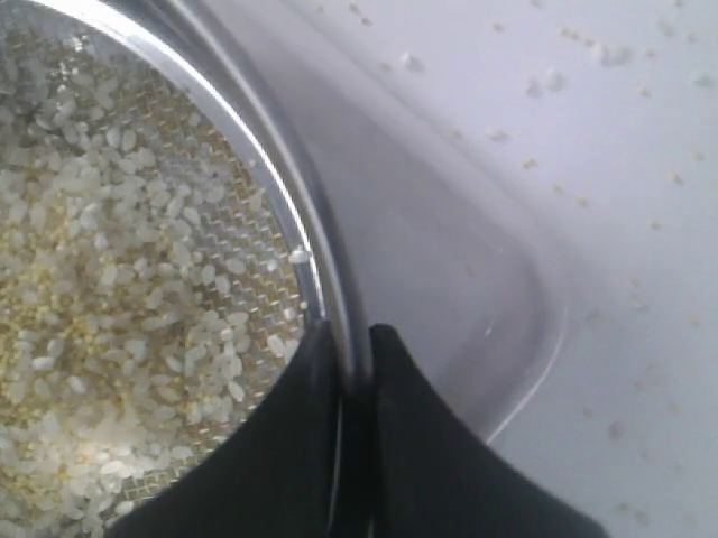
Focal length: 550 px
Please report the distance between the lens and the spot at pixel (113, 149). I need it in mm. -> about 129 millimetres
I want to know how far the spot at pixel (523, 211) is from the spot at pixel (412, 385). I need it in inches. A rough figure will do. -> about 2 inches
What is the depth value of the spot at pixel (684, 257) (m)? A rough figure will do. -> about 0.14 metres
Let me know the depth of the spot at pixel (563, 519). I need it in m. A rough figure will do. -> about 0.06 metres
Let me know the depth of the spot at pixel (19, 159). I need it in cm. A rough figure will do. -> about 13 centimetres
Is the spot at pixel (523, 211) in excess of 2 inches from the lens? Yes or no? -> yes
